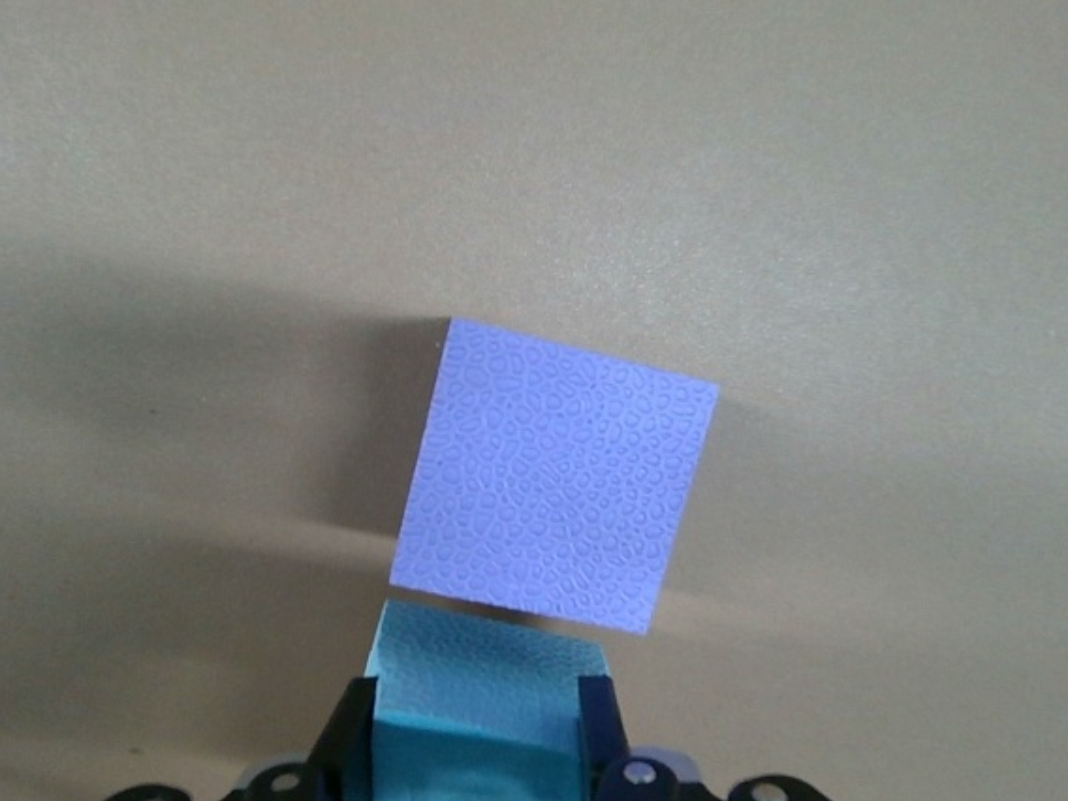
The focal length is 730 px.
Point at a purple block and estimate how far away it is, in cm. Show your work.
Pixel: (559, 450)
Edges: (421, 450), (680, 515)
Span in the image = sqrt((680 - 421)^2 + (515 - 450)^2) = 267 px
True span: about 5.7 cm
Depth = focal length * true span / span in the image = 730 * 5.7 / 267 = 15.6 cm
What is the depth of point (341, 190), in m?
0.193
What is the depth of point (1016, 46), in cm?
20.2
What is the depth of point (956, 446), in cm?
22.5
